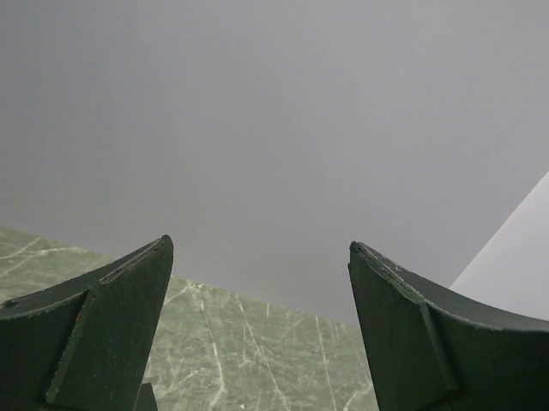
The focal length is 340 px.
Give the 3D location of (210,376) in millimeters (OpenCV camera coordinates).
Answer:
(-104, 281, 555)

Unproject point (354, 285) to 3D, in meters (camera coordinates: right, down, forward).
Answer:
(0.035, 0.033, 0.142)

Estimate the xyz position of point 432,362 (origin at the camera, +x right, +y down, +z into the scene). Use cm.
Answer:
(3.5, 3.4, 7.3)

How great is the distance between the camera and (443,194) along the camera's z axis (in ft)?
2.663

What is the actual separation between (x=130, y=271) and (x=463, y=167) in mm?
850

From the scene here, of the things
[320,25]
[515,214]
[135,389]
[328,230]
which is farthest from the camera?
[515,214]

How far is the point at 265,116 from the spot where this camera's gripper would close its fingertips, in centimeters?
51.5

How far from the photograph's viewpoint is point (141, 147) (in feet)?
1.990

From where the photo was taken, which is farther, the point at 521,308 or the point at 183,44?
the point at 521,308

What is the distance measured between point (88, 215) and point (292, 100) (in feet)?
1.460

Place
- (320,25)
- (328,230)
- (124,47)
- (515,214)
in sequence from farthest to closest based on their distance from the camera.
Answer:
(515,214) > (328,230) > (320,25) > (124,47)

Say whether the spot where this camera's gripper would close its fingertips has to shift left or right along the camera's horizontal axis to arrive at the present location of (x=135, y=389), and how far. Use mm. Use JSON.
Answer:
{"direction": "left", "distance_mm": 41}

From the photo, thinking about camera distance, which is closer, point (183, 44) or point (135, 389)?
point (135, 389)

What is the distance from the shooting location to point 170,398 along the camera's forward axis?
48.4cm

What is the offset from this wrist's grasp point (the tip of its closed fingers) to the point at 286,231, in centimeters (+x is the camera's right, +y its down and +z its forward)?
(3.7, 3.6, 60.9)

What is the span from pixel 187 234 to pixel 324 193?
0.306m

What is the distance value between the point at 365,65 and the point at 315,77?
100 millimetres

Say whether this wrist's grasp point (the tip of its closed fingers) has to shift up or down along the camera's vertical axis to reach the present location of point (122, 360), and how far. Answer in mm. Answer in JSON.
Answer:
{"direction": "down", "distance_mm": 29}

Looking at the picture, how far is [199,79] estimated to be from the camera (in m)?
0.575

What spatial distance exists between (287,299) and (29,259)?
0.556m

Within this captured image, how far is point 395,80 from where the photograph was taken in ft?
2.130

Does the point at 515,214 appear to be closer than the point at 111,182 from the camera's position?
No

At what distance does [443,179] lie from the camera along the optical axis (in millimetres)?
790

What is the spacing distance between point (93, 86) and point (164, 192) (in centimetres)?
21.7

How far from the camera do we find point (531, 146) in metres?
0.804

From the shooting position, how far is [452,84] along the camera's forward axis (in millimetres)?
679

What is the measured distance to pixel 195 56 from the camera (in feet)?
1.829
